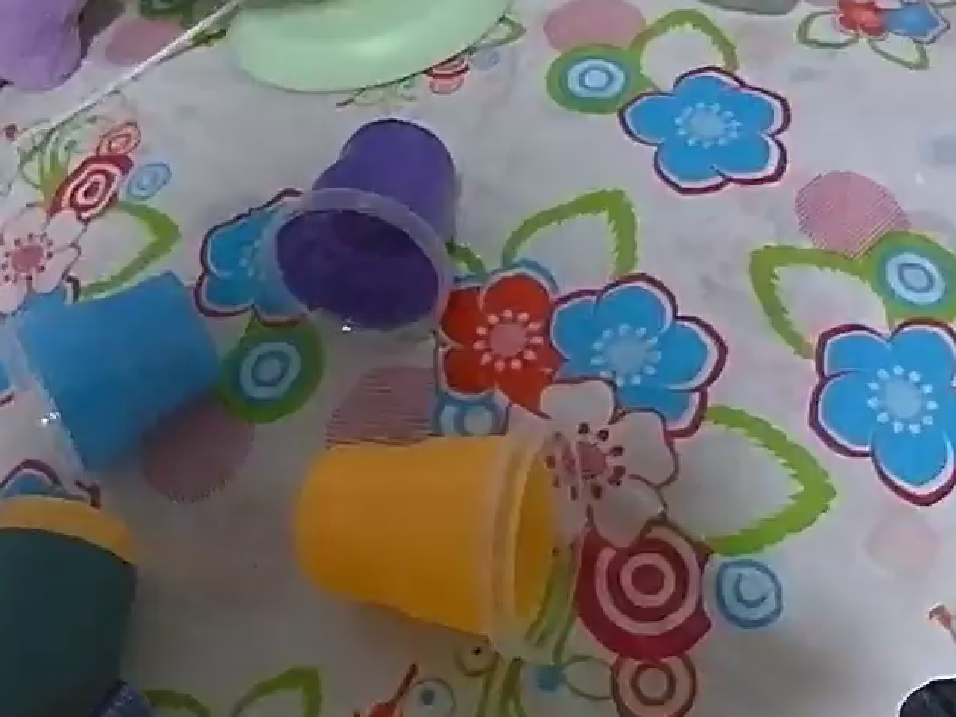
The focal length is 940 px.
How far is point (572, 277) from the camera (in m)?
0.408
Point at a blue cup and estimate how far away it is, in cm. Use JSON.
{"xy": [122, 365], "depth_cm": 34.6}
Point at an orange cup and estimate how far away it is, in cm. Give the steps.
Location: (423, 526)
Opposite edges: (426, 436), (426, 625)
Size in pixels = 625 - 436 = 189 px
Physical size: about 6.1 cm
Depth = focal length * physical size / size in pixels = 940 * 6.1 / 189 = 30.3 cm
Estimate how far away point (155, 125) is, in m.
0.501
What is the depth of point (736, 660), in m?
0.317
